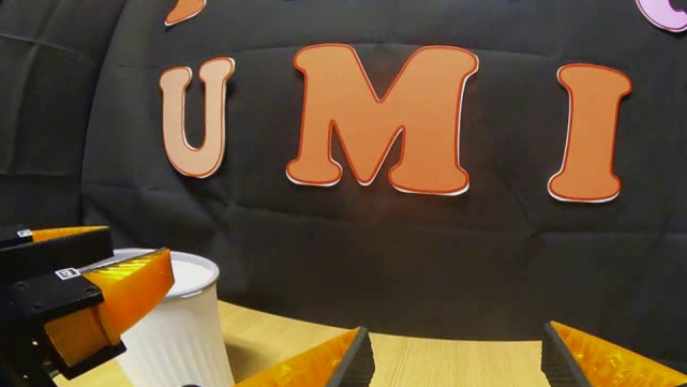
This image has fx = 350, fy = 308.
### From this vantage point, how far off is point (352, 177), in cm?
66 cm.

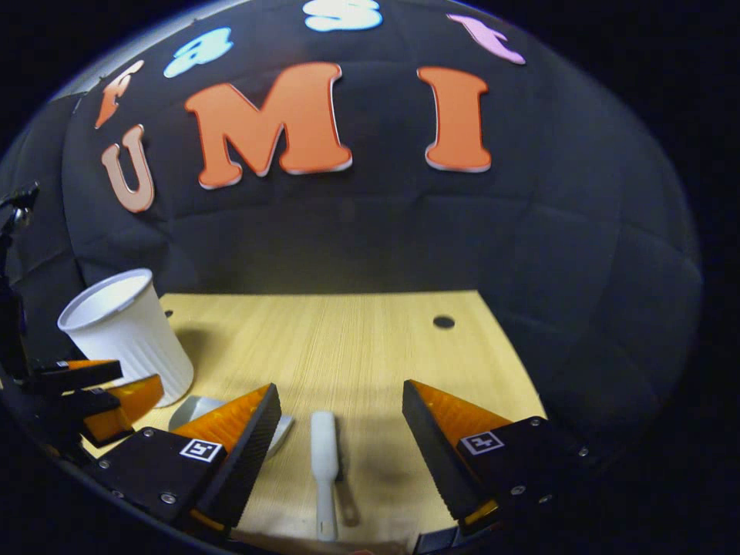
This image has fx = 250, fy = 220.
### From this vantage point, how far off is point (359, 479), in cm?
21 cm.

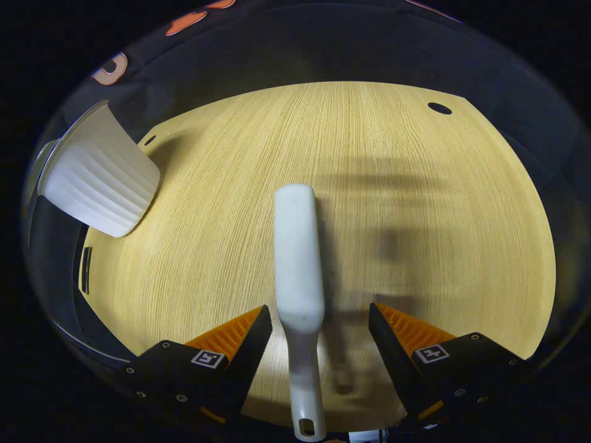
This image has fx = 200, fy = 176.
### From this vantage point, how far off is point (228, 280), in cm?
18 cm.

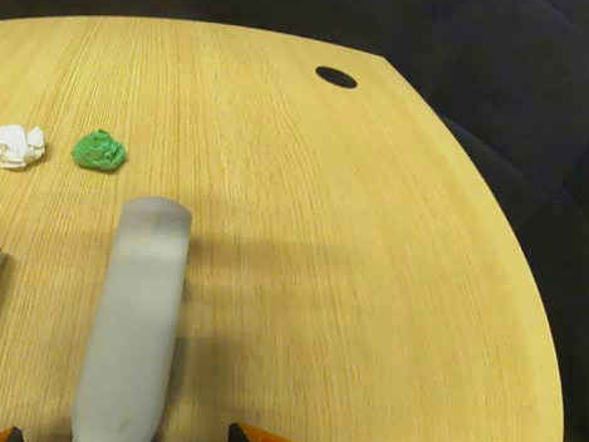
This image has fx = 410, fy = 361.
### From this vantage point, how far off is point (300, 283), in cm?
25 cm.

